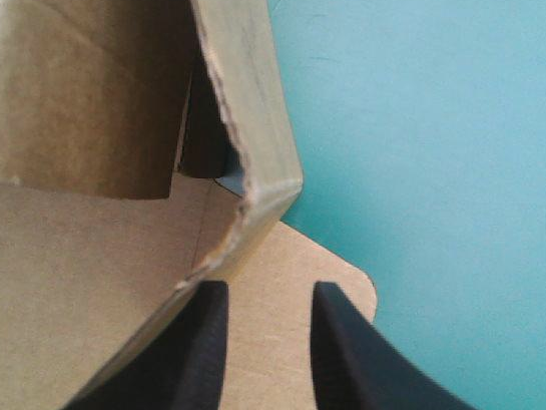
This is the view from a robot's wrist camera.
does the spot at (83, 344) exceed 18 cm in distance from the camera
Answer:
yep
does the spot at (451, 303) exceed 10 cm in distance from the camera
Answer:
yep
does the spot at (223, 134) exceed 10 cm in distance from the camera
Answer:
yep
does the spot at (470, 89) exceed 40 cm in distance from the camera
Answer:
nope
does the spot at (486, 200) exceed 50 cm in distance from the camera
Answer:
nope
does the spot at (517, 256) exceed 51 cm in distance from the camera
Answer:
nope
